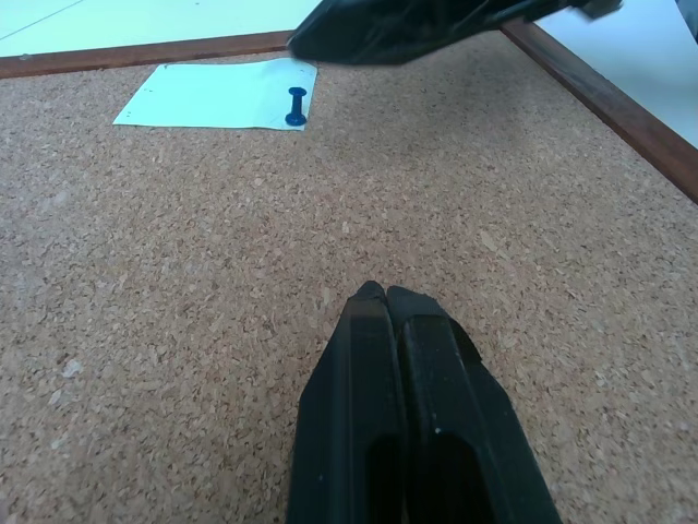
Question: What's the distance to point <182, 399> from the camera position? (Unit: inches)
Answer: 3.7 in

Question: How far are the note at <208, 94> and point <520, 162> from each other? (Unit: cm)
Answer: 12.9 cm

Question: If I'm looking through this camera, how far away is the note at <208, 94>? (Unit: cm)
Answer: 18.2 cm

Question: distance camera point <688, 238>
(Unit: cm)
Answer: 12.1 cm

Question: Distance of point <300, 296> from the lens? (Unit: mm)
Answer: 111 mm

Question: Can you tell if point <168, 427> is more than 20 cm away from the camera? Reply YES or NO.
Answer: NO

